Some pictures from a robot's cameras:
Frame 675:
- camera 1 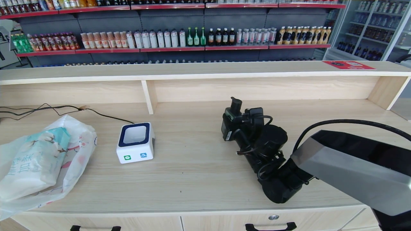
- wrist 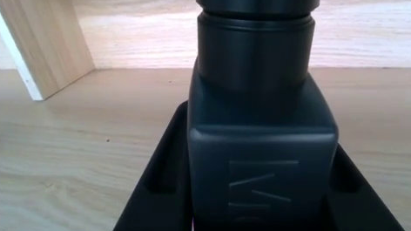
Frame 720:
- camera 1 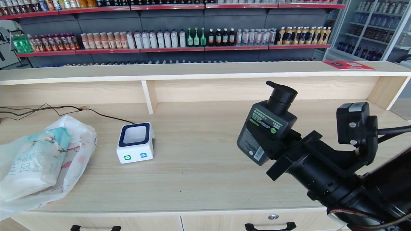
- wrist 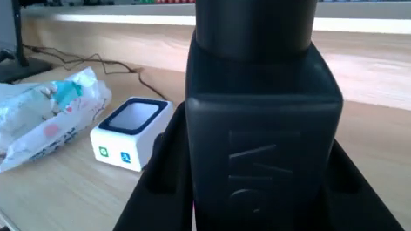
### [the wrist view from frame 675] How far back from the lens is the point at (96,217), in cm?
18.5

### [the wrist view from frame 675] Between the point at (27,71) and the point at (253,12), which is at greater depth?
point at (27,71)

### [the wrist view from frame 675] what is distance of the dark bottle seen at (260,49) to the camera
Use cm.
6.9

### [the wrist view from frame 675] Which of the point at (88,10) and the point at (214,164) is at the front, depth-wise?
point at (214,164)

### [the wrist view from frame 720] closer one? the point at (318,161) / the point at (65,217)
point at (318,161)

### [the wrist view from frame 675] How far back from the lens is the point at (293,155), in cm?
6.7

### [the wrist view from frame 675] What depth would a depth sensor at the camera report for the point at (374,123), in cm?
22.5

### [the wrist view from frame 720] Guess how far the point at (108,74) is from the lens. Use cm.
83.4

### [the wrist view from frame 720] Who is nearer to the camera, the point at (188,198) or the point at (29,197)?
point at (188,198)

